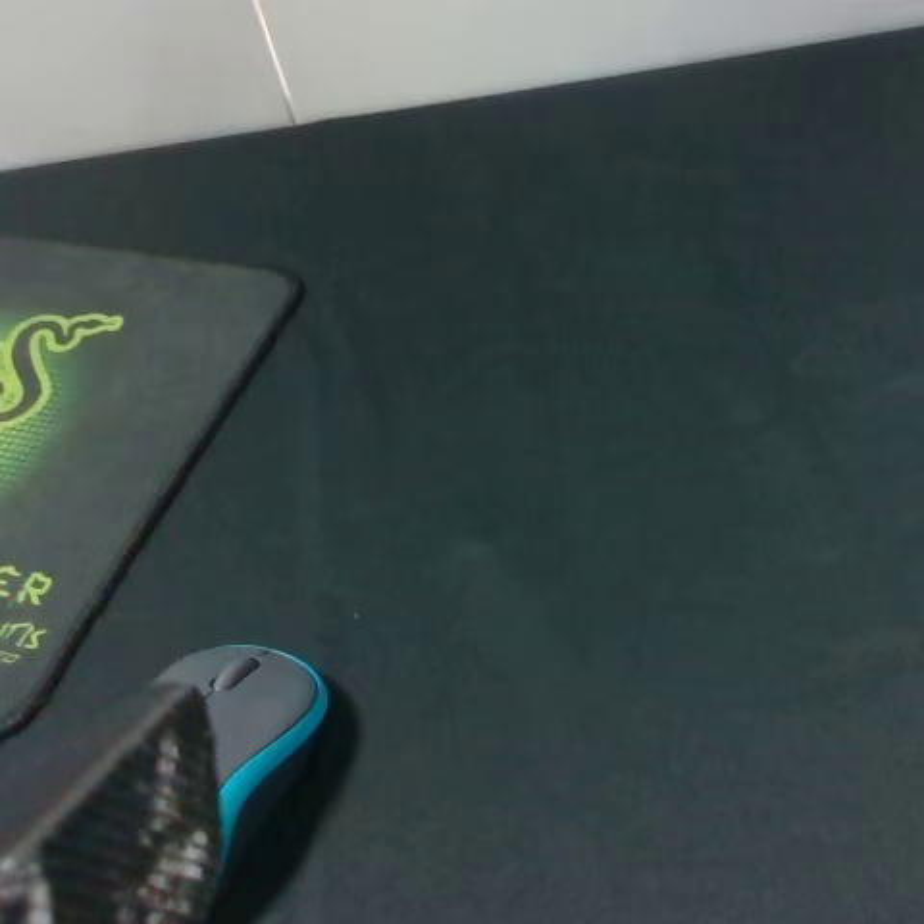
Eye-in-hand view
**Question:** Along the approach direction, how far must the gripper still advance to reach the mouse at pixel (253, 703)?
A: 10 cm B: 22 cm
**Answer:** B

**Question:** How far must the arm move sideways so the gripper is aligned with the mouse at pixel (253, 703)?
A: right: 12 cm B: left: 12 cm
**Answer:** B

